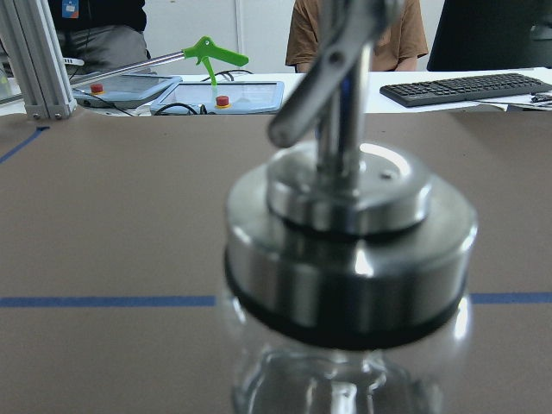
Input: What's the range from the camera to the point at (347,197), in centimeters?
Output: about 22.5 cm
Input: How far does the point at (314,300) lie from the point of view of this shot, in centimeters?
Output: about 21.3 cm
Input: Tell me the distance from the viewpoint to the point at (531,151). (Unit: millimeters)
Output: about 499 mm
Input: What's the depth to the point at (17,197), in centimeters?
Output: about 41.7 cm
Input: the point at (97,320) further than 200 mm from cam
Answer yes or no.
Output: yes
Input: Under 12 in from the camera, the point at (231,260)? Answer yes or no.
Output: yes
